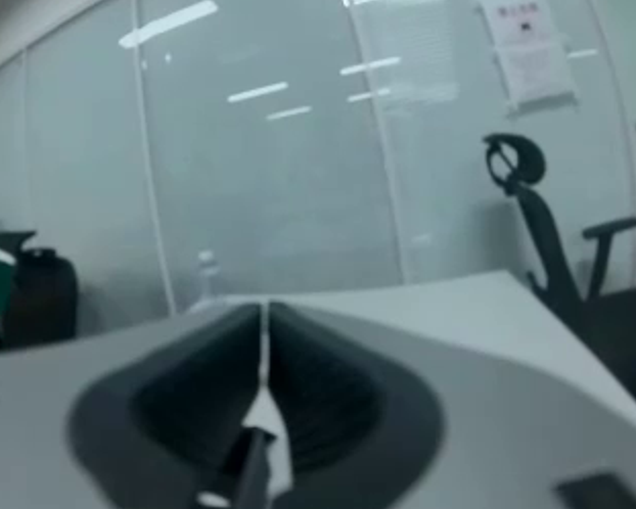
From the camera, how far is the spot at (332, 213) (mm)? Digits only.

1232

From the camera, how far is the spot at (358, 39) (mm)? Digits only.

1023

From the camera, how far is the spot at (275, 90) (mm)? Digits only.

1125

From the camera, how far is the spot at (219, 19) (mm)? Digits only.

1058

